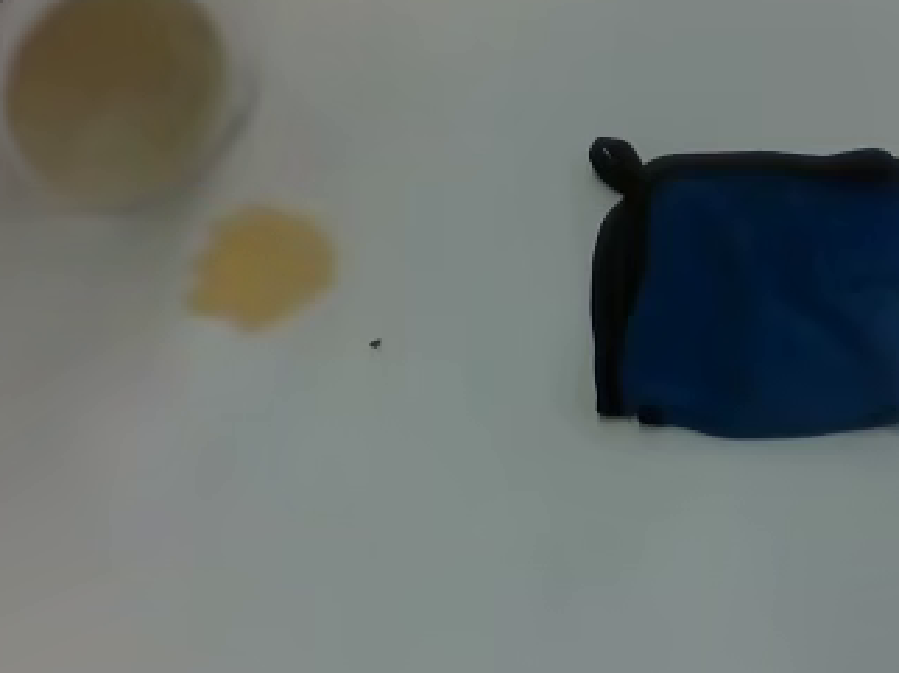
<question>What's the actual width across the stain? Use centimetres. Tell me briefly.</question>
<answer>The real-world width of the stain is close to 5.0cm.</answer>
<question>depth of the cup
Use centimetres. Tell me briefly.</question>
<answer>The cup lies at roughly 61.7cm from the camera.</answer>
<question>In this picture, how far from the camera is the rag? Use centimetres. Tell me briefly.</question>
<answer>Along the camera's viewing axis, the rag is 57.8cm out.</answer>
